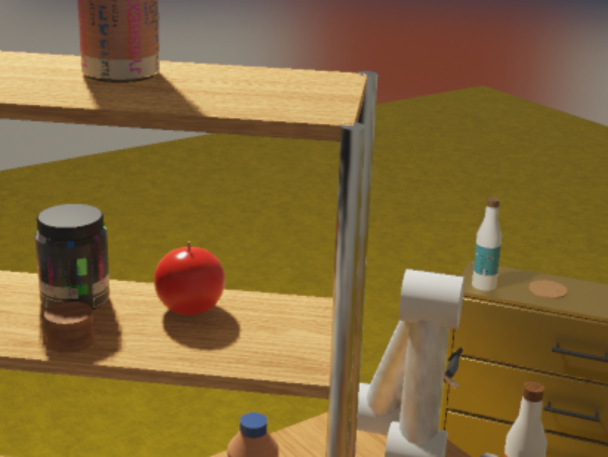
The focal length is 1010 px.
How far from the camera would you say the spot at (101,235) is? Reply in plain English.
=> About 103.9 centimetres.
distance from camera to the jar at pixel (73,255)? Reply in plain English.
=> The jar at pixel (73,255) sits about 101.9 centimetres away.
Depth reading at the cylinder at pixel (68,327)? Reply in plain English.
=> 96.8 centimetres or so.
